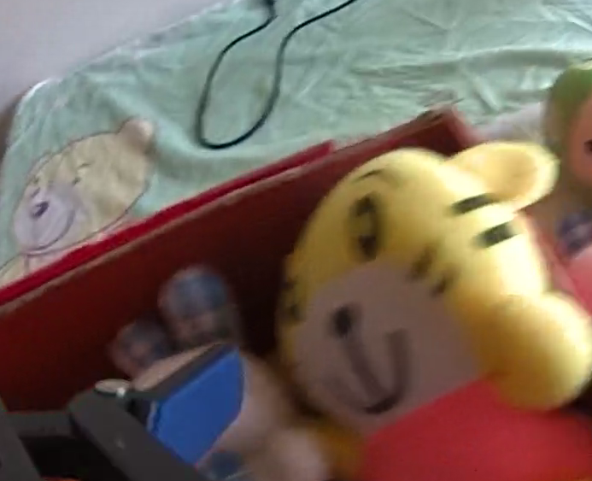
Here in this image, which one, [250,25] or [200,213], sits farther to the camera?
[250,25]

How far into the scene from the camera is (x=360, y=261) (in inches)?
8.48

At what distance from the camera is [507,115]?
409mm

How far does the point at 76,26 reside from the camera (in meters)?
0.610

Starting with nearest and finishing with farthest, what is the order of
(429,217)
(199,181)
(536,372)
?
(536,372) < (429,217) < (199,181)

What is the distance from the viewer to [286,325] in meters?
0.251

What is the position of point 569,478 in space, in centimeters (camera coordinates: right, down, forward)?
(8.1, 7.6, 17.5)

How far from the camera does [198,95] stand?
21.25 inches

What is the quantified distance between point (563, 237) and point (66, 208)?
1.261ft

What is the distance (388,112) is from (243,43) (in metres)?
0.180

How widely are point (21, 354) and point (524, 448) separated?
24.5cm

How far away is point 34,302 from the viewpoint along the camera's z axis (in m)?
0.282

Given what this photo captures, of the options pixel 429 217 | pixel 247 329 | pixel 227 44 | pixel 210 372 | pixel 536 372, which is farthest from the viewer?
pixel 227 44

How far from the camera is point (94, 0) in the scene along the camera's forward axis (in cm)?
59.5

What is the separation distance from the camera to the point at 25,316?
0.287m

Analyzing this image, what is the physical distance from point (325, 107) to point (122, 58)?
0.258 meters

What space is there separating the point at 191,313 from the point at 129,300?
33 millimetres

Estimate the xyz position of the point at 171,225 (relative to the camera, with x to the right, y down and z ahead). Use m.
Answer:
(-0.054, -0.006, 0.271)

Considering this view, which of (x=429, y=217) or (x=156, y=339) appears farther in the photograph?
(x=156, y=339)

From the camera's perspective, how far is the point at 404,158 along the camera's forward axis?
219mm

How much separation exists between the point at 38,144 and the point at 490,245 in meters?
0.506

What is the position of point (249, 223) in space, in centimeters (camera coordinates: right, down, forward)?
(-2.1, -0.7, 27.8)

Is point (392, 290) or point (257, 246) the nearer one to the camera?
point (392, 290)
